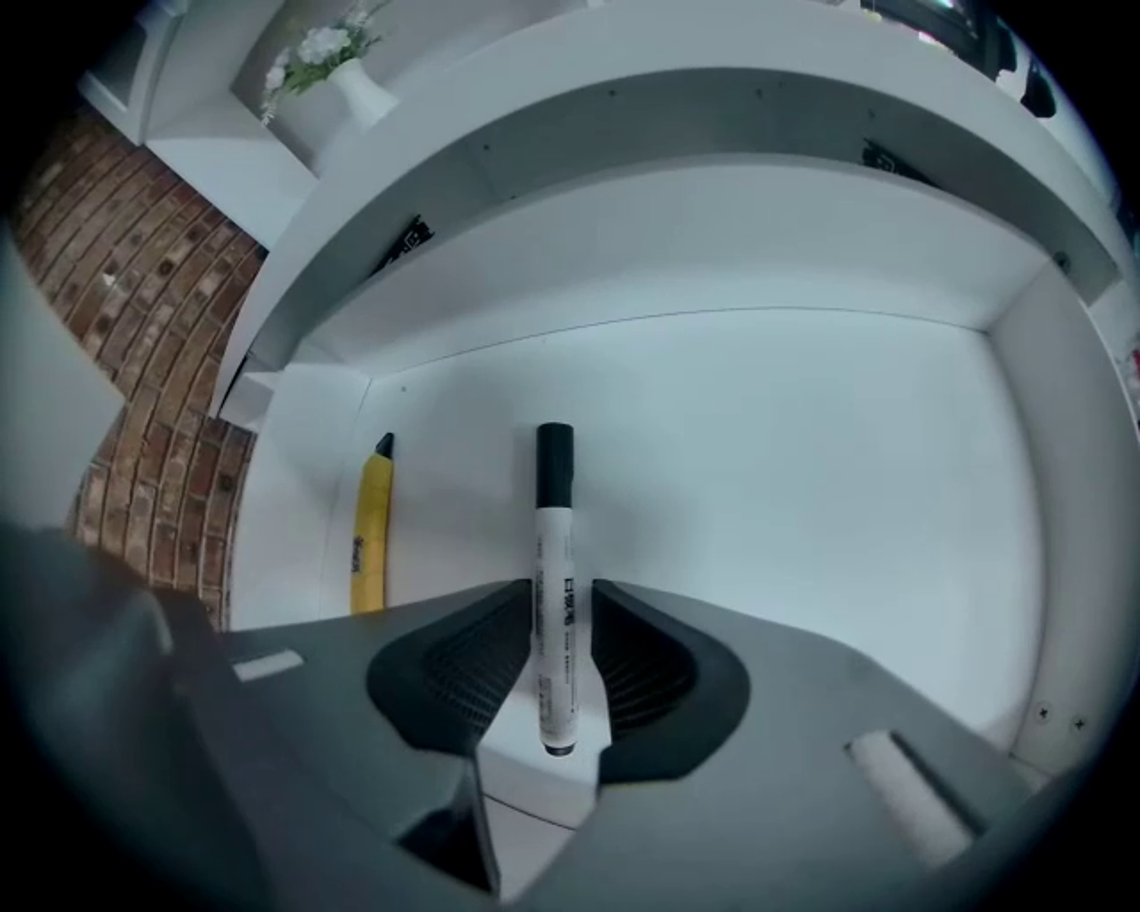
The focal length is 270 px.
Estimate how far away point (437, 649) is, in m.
0.055
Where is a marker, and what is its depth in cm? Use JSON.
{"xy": [556, 635], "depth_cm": 10.7}
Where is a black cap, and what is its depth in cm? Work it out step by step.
Pixel: (556, 439)
Edge pixels: (554, 424), (554, 506)
Apparent size = 506 - 424 = 82 px
True size: about 3.8 cm
Depth = focal length * true size / apparent size = 270 * 3.8 / 82 = 12.5 cm
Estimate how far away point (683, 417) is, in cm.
11.5
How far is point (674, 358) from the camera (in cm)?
12.5
